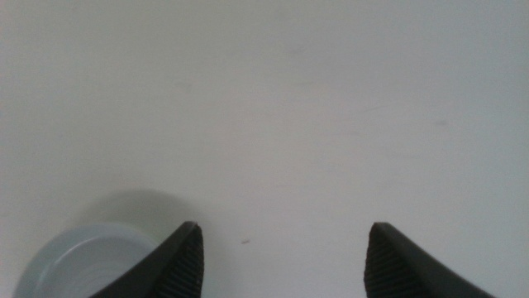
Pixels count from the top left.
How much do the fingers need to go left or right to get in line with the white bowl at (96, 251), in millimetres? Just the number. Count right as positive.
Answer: -172
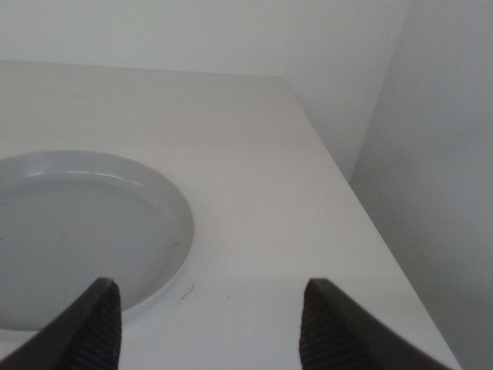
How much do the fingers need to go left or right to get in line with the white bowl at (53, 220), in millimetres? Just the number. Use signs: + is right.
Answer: -110
